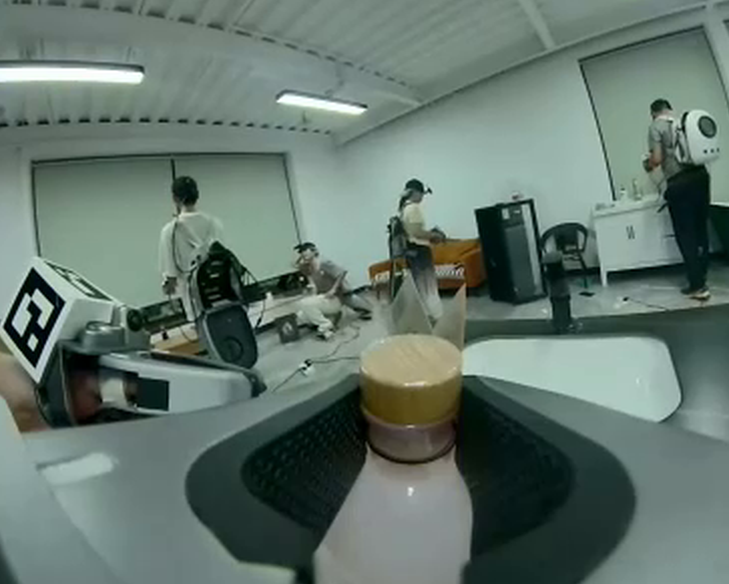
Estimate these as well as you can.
1. Estimate the camera's range to the point at column 697, row 328.
It's roughly 0.39 meters from the lens.
2. the depth at the point at column 499, row 23?
Its depth is about 2.04 meters.
3. Please report the distance between the lens and the point at column 549, row 121.
Estimated at 2.70 meters.
4. Between the point at column 392, row 205 and the point at column 147, row 269, which is further from where the shot was taken?
Farther: the point at column 392, row 205
5. Estimate how far from the lens the point at column 575, row 37 is.
About 1.98 meters.
